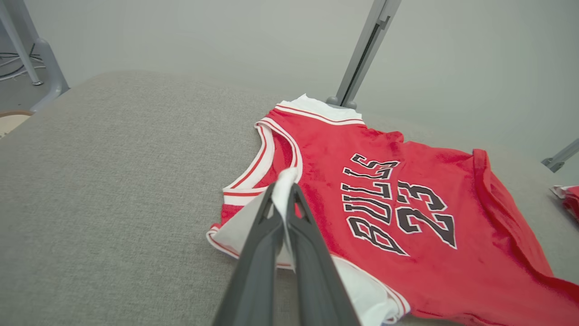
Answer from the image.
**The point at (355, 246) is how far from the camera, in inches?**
8.8

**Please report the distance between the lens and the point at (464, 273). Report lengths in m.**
0.240

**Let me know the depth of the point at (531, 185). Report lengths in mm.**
440

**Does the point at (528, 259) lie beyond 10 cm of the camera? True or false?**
true

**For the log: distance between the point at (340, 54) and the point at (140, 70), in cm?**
55.7

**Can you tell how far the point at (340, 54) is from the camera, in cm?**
69.6

